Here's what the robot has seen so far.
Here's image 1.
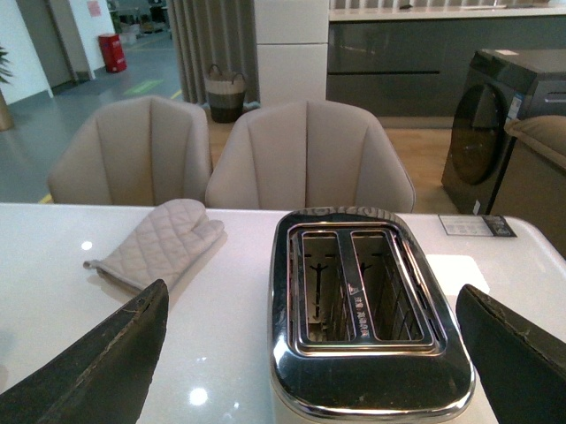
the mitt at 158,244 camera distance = 63 cm
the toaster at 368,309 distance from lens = 29 cm
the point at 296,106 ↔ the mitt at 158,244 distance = 50 cm
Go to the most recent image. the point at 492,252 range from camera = 65 cm
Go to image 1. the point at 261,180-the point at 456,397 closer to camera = the point at 456,397
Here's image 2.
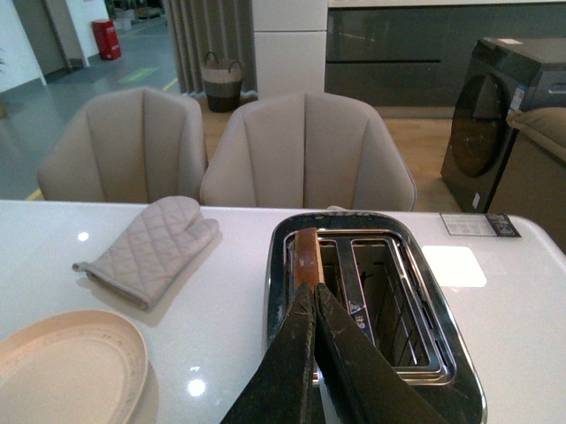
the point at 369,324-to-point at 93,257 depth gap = 35 cm
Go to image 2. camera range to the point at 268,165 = 87 cm
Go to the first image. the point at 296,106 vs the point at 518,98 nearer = the point at 296,106
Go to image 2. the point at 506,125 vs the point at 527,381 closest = the point at 527,381
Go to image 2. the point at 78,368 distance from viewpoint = 44 cm
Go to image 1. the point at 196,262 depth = 63 cm
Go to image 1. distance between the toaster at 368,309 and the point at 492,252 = 48 cm
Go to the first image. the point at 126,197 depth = 103 cm
